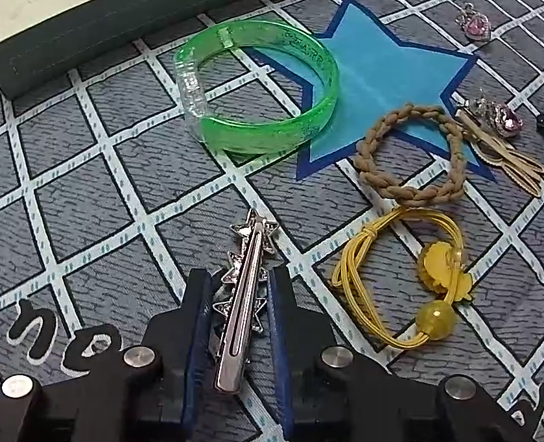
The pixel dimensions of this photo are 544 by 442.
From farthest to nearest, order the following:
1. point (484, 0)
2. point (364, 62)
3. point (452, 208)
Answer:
point (484, 0) → point (364, 62) → point (452, 208)

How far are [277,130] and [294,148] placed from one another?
15mm

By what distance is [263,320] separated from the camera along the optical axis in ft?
0.416

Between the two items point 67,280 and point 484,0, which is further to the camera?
point 484,0

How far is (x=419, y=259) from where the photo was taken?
136 millimetres

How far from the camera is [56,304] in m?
0.125

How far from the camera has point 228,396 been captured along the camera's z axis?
0.116 metres

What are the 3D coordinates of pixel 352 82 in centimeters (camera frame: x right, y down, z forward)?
(3.9, -6.5, 17.9)

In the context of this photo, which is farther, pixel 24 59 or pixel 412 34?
pixel 412 34

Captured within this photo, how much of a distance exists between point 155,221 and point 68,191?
4.1 centimetres

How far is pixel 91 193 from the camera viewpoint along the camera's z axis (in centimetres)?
14.6

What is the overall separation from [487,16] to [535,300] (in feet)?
0.640

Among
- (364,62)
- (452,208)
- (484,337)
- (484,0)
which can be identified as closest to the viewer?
(484,337)

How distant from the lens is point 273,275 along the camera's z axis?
0.119m

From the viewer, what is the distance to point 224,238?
0.461ft

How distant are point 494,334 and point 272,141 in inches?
4.42

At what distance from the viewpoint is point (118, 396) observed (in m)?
0.064

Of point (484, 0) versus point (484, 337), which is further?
point (484, 0)

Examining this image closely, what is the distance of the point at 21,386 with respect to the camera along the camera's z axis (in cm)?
6.1

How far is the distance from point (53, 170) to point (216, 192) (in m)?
0.072

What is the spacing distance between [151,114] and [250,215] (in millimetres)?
66

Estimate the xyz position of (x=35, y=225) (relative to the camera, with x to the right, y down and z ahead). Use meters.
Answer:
(-0.092, 0.004, 0.138)

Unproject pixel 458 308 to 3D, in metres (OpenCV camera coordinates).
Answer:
(0.067, 0.033, 0.131)
